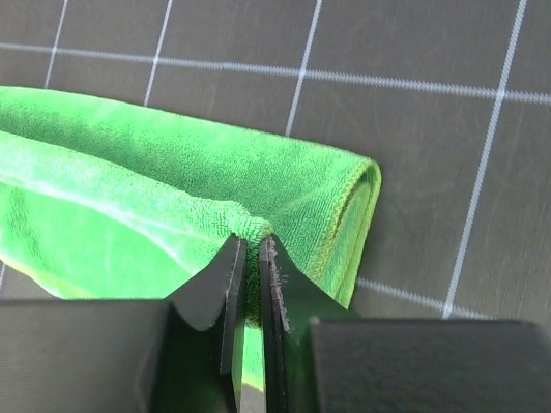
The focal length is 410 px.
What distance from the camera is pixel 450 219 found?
0.20 meters

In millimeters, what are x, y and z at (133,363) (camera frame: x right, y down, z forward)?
(-12, 13, 33)

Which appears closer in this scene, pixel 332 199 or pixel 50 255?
pixel 332 199

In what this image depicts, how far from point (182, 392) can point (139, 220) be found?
126mm

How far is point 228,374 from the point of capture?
0.08 metres

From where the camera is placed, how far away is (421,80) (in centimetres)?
21.4

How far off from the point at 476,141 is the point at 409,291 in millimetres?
82

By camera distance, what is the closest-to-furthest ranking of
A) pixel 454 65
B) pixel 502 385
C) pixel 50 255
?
pixel 502 385, pixel 454 65, pixel 50 255

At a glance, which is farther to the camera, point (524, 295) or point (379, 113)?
point (379, 113)

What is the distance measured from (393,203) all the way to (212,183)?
101 mm

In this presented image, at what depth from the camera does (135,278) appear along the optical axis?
25.7 cm

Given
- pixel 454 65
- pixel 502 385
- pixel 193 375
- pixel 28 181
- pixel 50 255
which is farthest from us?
pixel 50 255

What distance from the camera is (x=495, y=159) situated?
0.20m

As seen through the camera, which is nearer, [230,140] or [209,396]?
[209,396]

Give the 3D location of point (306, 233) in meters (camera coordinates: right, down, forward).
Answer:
(0.015, 0.013, 0.204)

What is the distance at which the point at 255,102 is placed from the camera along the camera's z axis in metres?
0.25

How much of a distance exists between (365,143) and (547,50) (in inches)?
3.71

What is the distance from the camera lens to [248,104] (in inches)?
9.81

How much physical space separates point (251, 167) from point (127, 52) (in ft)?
0.46

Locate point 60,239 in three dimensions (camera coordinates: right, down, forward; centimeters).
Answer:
(-15.0, 2.3, 27.7)

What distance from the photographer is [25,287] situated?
1.009 feet

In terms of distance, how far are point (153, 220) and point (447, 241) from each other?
14.2 centimetres

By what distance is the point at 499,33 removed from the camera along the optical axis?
0.20 m
